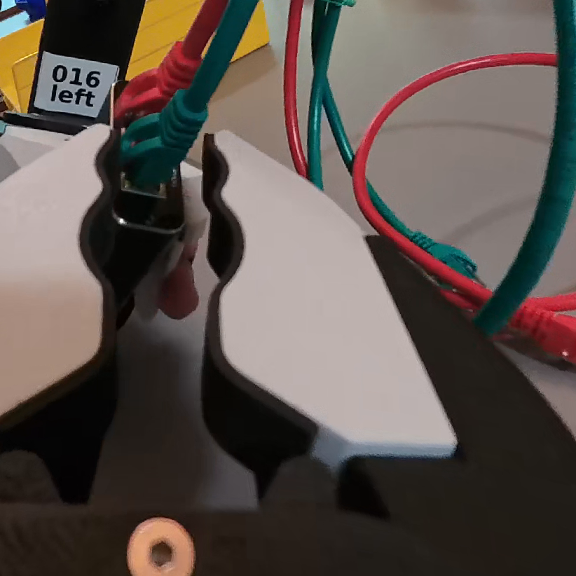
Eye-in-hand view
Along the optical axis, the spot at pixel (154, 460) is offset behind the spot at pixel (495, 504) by 16.8 cm.
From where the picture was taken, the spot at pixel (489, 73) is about 41.0 cm away.
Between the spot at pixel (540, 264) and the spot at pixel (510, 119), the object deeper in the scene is the spot at pixel (510, 119).
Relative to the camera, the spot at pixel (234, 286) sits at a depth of 8.6 cm.
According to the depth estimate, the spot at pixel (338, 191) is 34.8 cm from the camera.
